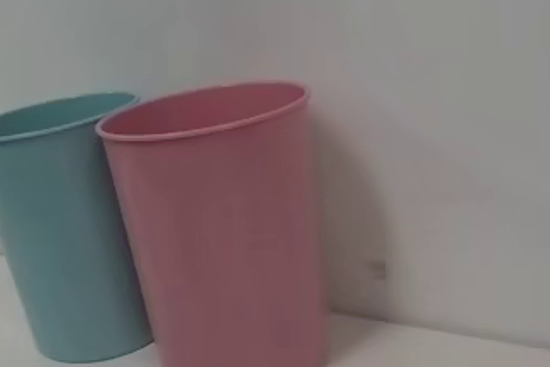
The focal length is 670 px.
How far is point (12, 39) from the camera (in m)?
0.75
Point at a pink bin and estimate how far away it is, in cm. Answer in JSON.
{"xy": [219, 211], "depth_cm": 46.9}
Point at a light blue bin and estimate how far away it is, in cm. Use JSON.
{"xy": [50, 189], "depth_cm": 56.0}
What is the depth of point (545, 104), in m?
0.46
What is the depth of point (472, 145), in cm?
50.2
